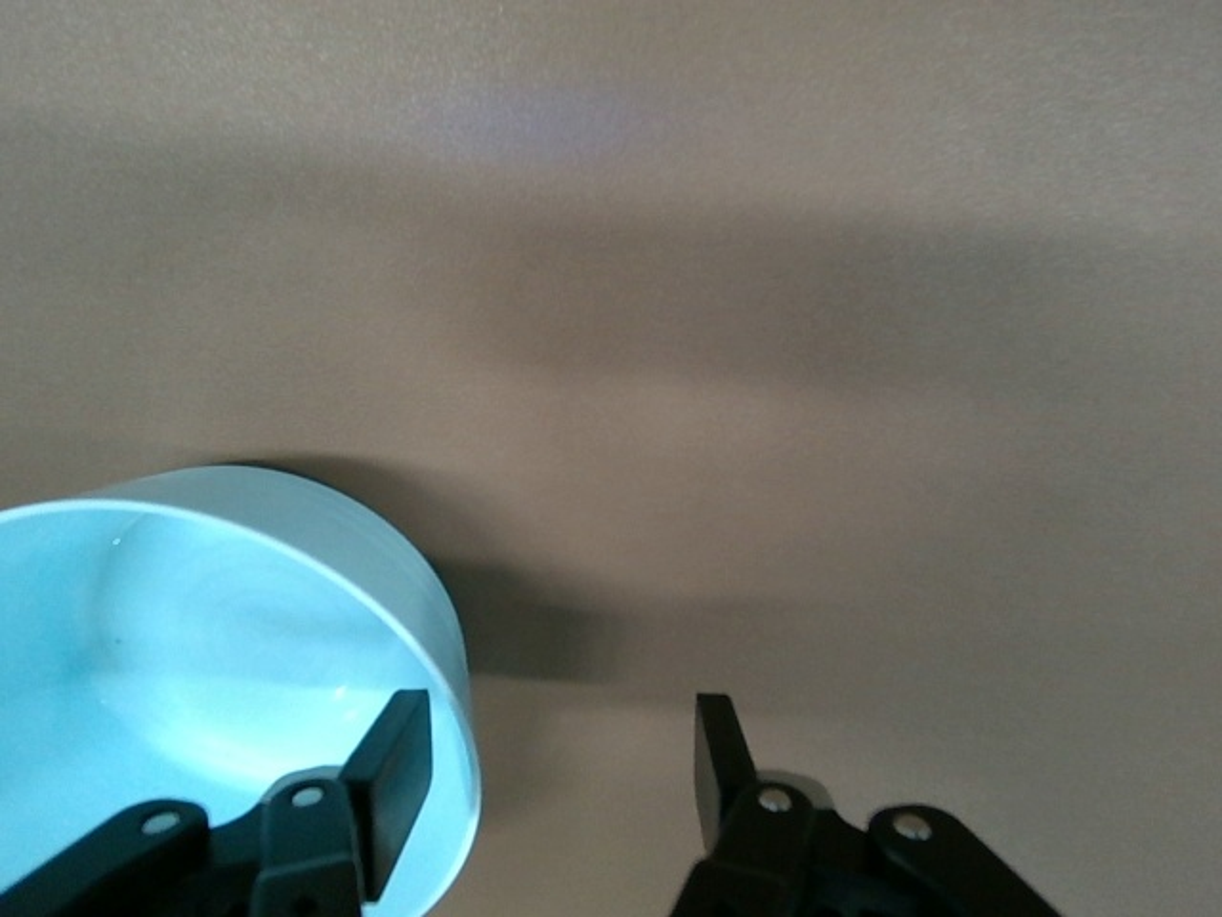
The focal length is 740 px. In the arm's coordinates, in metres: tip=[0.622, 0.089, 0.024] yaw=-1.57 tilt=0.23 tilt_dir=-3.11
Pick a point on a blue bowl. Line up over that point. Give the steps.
Blue bowl: pixel (193, 631)
Where the gripper would land: (571, 662)
Offset right in the picture ≈ -0.092 m
Offset up in the picture ≈ 0.012 m
Picture right, in the arm's axes = (cos(yaw), sin(yaw)) = (cos(-1.57), sin(-1.57)) = (0.001, -1.000)
Picture up, in the arm's axes = (-sin(yaw), cos(yaw)) = (1.000, 0.001)
Move = offset right × picture right + offset up × picture up = -0.092 × (0.001, -1.000) + 0.012 × (1.000, 0.001) = (0.012, 0.092) m
Target = tip + move = (0.622, 0.089) + (0.012, 0.092) = (0.634, 0.181) m
Distance to move = √(0.012² + 0.092²) = 0.093 m
Lined up before the move (within 0.02 m)? 0.093 ≥ 0.02, so no
